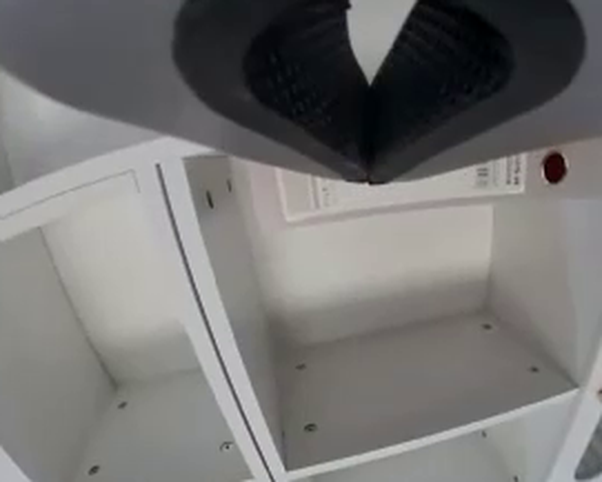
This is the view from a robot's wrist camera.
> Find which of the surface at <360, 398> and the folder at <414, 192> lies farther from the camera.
The surface at <360, 398>.
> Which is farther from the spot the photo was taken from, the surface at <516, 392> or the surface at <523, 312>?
The surface at <523, 312>.
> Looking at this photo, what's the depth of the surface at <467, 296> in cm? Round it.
54 cm.
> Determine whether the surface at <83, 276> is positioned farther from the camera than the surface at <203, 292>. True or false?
True.
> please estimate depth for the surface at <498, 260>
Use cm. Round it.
51 cm.
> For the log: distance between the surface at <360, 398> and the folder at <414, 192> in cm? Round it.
28 cm.
